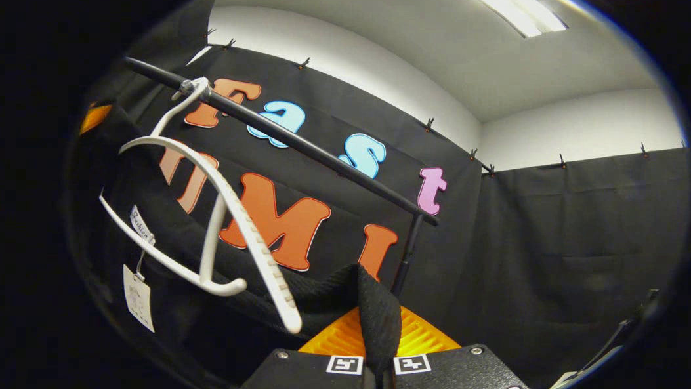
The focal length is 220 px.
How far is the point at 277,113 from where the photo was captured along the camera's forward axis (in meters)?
0.850

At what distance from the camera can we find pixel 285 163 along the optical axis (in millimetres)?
861

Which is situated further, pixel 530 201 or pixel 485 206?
pixel 485 206

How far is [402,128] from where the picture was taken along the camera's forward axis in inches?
40.57

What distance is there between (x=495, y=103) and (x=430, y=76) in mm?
796

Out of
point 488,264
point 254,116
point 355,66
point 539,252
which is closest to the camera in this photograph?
point 254,116

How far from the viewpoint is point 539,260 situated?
0.653m

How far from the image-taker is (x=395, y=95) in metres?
1.606

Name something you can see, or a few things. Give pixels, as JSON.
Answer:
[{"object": "tilted white hanger", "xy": [252, 232]}]

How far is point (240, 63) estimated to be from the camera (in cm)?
82.9

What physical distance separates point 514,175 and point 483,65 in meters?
1.355

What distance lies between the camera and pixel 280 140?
235 mm

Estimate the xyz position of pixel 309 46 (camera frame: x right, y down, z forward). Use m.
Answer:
(-0.382, -1.483, 1.396)

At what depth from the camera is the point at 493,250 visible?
0.901 metres

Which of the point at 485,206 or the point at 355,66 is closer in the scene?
the point at 485,206

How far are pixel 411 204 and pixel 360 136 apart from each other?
0.707m

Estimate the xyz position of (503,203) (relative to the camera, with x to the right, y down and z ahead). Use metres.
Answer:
(0.909, 0.055, 0.961)

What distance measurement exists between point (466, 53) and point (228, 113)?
214.8 centimetres
